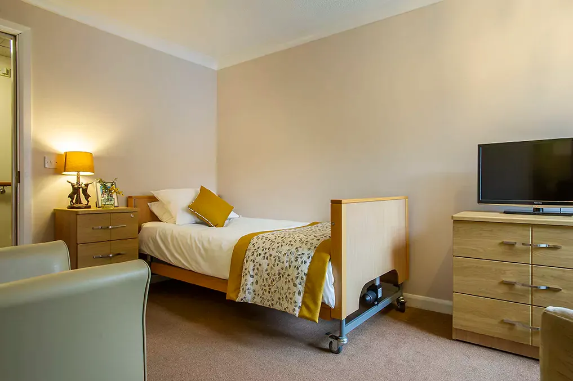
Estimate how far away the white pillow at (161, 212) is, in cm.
341.0
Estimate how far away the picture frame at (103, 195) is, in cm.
306.6
